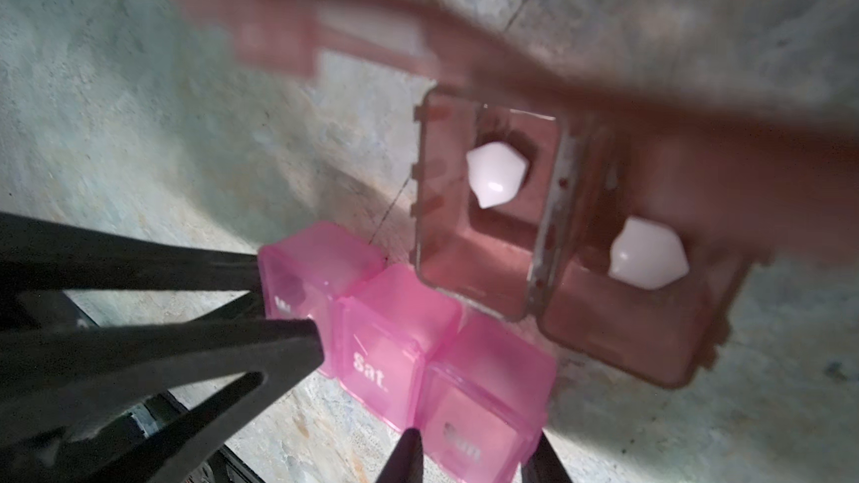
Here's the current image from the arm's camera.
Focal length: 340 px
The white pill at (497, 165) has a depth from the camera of 0.07 m.
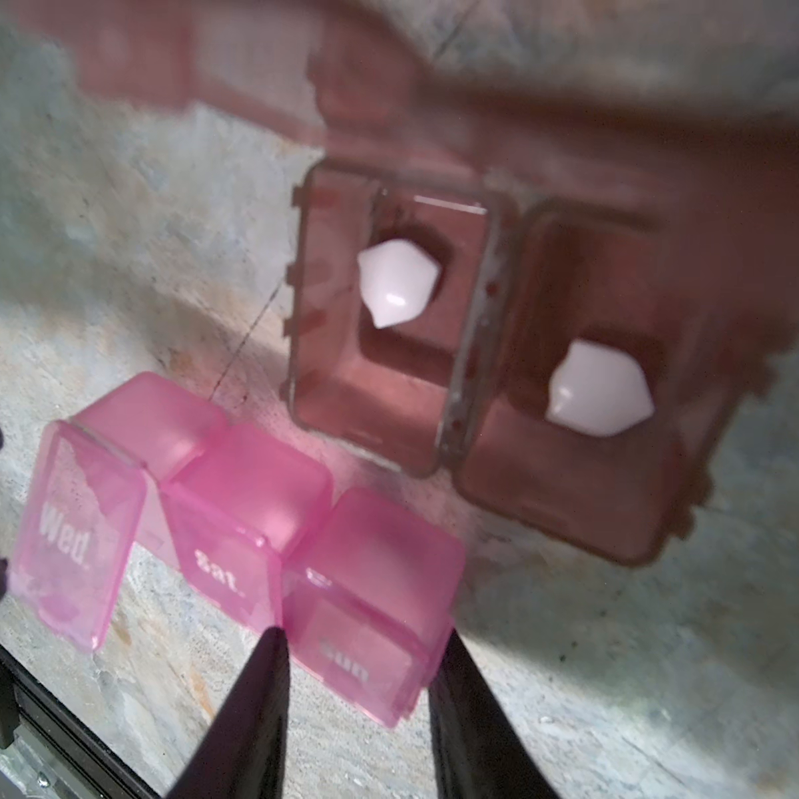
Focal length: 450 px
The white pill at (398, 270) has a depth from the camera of 0.08 m.
